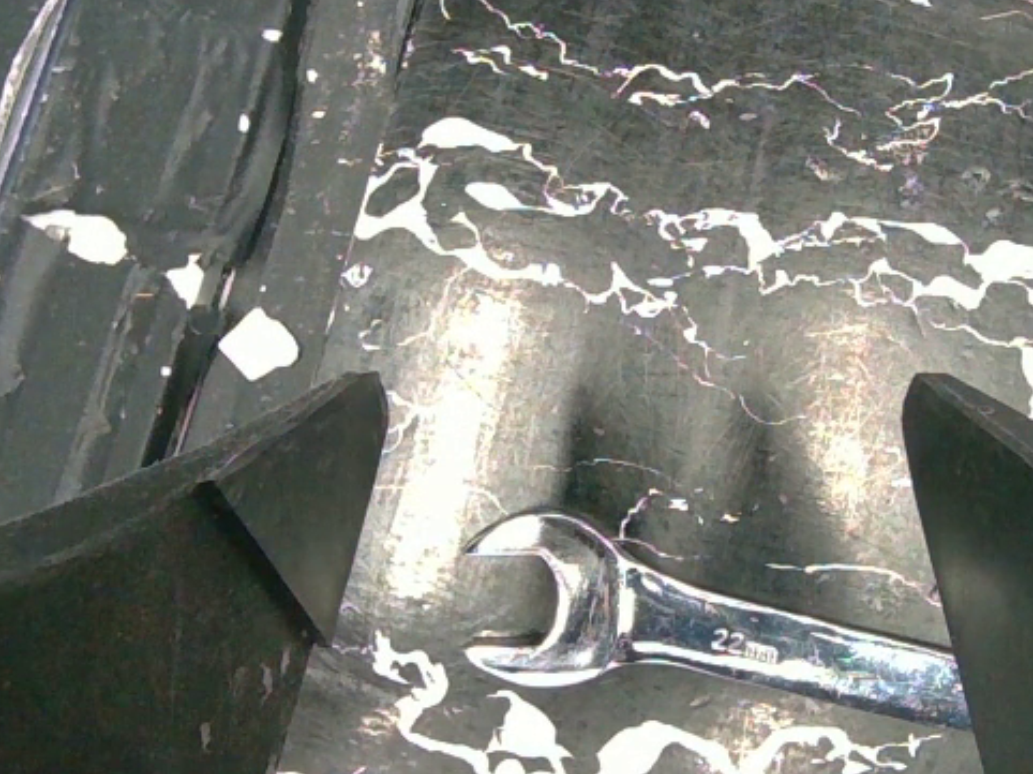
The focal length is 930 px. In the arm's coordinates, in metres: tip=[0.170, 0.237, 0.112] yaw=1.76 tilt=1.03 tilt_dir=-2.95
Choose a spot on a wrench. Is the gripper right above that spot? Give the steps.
Wrench: pixel (635, 616)
Spot straight below the gripper: (643, 400)
Gap right in the picture ≈ -0.002 m
Gap up in the picture ≈ -0.054 m
Picture right, in the arm's axes = (cos(yaw), sin(yaw)) = (cos(1.76), sin(1.76)) = (-0.188, 0.982)
Picture up, in the arm's axes = (-sin(yaw), cos(yaw)) = (-0.982, -0.188)
Move = gap right × picture right + gap up × picture up = -0.002 × (-0.188, 0.982) + (-0.054) × (-0.982, -0.188) = (0.053, 0.008) m
New position = tip + move = (0.170, 0.237) + (0.053, 0.008) = (0.223, 0.245) m
Distance to move = √(0.053² + 0.008²) = 0.054 m
Lined up (within 0.02 m)? 0.054 ≥ 0.02, so no
